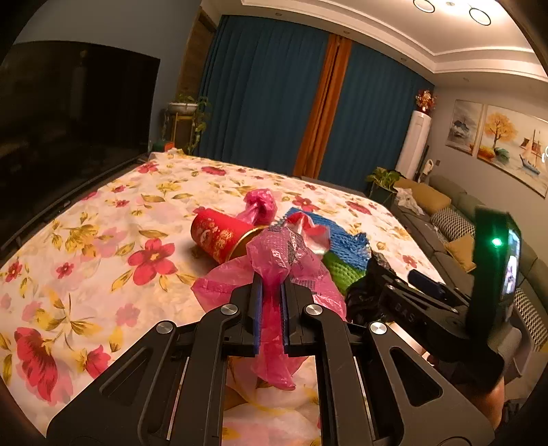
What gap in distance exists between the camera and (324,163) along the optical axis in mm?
3080

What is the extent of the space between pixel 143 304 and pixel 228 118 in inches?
123.09

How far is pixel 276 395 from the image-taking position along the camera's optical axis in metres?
0.133

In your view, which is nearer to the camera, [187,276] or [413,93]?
[187,276]

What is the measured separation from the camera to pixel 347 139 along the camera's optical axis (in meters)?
2.899

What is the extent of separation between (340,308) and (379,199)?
4.284 feet

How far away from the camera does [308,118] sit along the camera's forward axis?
2803 mm

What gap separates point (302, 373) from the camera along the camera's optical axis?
15.7 cm

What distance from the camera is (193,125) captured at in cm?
184.8

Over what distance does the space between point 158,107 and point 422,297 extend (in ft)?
7.588

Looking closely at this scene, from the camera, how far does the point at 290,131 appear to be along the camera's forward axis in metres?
2.901

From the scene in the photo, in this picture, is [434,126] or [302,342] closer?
[302,342]

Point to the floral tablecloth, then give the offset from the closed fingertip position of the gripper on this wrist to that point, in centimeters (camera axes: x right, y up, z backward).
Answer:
(103, 240), offset (-25.1, 0.2, -10.4)

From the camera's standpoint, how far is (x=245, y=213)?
0.341 m

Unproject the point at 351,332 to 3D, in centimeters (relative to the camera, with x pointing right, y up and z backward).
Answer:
(3.1, -4.5, -6.9)

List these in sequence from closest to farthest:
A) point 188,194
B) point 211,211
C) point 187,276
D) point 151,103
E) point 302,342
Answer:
point 302,342, point 187,276, point 211,211, point 188,194, point 151,103

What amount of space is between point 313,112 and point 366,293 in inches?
121.41

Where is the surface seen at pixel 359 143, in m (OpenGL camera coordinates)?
(1.356, 1.157, -2.910)

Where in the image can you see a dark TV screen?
[69,113]

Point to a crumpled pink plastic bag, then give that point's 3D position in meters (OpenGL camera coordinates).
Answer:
(281, 254), at (0.005, -0.019, -0.112)
